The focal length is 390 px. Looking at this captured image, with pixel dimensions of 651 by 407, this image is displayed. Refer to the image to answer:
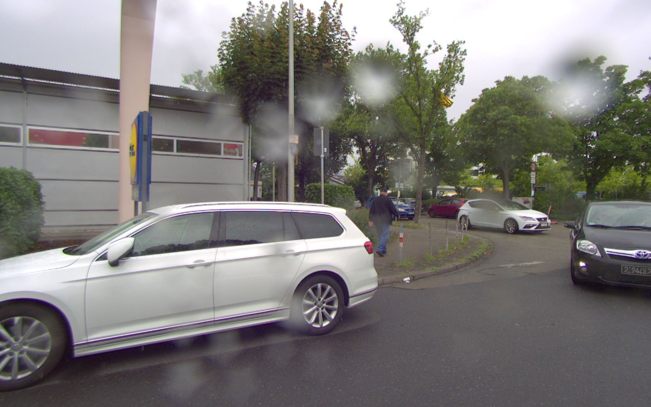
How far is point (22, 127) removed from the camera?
12.4 metres

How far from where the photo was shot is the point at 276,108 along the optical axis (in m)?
10.9

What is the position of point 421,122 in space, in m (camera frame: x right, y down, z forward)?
(4.57, -3.71, 18.68)

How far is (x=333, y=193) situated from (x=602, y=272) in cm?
1213

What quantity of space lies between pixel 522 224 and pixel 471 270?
9712mm

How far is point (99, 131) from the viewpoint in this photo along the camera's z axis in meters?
13.6

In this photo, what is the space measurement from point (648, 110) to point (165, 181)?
27.7m

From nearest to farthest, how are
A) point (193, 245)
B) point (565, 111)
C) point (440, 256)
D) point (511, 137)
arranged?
point (193, 245) → point (440, 256) → point (511, 137) → point (565, 111)

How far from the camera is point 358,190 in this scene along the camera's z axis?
4717 cm

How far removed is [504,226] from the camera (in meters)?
17.3

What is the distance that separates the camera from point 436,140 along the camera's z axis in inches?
1394

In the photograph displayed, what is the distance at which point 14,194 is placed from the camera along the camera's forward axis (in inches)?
309

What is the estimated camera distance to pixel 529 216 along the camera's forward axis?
55.0 ft

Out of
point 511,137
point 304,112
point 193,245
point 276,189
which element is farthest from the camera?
point 511,137

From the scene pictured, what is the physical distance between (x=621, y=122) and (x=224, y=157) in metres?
23.1

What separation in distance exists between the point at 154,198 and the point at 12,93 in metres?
5.38

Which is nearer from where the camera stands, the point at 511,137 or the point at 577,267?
the point at 577,267

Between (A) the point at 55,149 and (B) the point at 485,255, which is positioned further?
(A) the point at 55,149

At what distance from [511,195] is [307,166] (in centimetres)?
2766

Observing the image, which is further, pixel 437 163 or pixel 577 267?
pixel 437 163

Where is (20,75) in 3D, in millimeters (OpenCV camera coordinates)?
(-9684, -3894, 12053)

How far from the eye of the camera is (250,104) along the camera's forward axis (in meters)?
10.0

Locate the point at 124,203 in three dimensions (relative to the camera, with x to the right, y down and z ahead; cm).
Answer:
(-520, -1, 1001)
